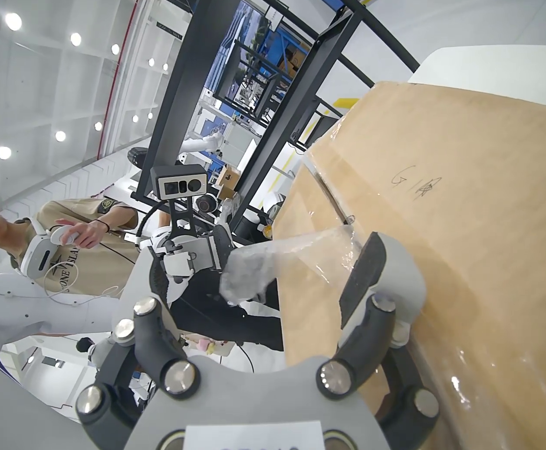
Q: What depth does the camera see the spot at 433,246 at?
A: 11.0 cm
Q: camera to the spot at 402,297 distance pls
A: 7.6 cm
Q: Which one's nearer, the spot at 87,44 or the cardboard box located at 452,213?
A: the cardboard box located at 452,213
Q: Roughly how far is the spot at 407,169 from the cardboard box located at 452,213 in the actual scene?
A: 5.0 cm
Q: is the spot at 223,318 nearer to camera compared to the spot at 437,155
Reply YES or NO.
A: NO
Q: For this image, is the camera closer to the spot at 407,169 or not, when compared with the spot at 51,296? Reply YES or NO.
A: YES
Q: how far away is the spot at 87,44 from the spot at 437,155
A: 567.1 cm
